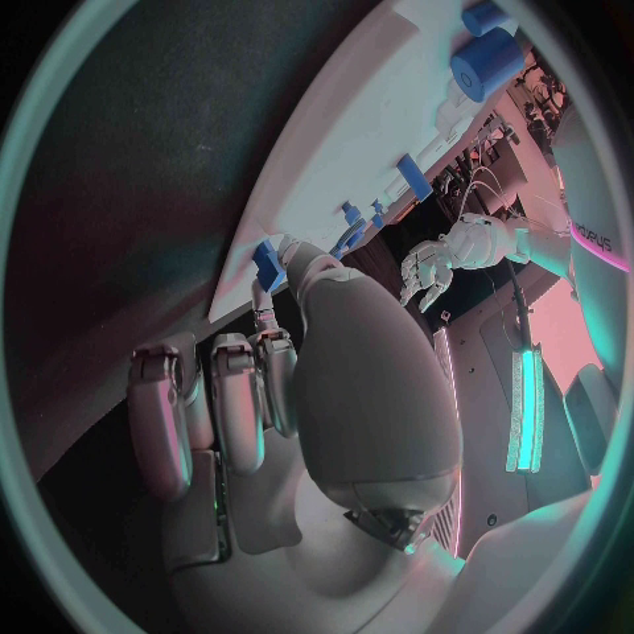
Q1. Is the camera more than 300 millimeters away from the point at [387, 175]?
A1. no

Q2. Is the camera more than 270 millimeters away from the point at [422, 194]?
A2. no

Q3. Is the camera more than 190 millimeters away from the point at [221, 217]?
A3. no

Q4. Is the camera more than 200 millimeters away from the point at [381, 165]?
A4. no

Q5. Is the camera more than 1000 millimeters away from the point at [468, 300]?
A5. yes

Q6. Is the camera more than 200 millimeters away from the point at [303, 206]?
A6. no

